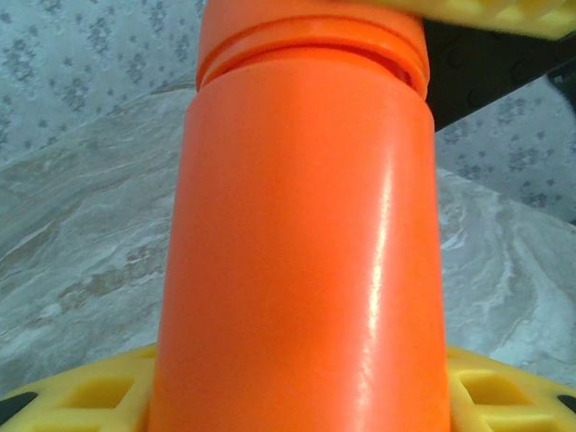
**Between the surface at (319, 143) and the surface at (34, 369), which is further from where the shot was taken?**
The surface at (34, 369)

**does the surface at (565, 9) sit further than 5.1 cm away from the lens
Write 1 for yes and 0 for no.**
1

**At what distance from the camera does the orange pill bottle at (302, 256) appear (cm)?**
5.2 cm

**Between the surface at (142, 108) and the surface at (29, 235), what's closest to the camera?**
The surface at (29, 235)

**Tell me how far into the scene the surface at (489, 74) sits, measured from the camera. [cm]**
11.6 cm

